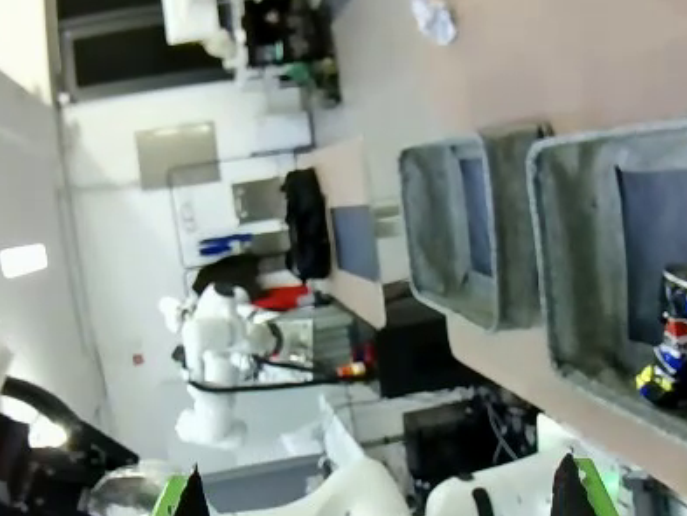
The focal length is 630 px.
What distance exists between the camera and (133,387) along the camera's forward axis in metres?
5.720

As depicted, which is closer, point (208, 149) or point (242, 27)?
point (242, 27)

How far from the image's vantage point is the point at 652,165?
0.495 meters

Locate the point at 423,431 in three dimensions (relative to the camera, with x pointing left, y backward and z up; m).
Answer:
(-0.371, -2.847, -0.786)

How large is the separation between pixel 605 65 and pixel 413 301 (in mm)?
1540

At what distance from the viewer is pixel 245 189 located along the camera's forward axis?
233.05 inches

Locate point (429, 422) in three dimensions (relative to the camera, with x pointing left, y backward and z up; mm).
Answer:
(-401, -2890, -756)

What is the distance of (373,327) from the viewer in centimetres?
206.1

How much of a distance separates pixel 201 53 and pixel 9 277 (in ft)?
10.155

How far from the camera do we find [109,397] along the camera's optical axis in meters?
5.685

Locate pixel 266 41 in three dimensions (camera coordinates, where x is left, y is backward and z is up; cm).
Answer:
(61.1, -500.0, 176.8)

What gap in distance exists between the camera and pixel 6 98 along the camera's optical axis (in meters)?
4.363

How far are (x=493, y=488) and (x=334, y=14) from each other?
14.781 feet

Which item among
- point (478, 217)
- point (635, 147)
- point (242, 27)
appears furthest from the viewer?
point (242, 27)

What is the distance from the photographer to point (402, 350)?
6.450 ft

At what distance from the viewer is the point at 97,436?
42.6cm

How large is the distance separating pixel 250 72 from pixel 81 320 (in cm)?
265.7

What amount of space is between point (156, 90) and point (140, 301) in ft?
6.710

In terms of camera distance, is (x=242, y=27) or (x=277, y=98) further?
(x=277, y=98)

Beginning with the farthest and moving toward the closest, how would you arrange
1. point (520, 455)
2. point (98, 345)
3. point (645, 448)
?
point (98, 345) → point (520, 455) → point (645, 448)

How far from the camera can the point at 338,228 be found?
2355 millimetres

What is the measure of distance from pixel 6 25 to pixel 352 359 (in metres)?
5.284

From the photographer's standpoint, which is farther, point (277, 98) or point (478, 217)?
point (277, 98)
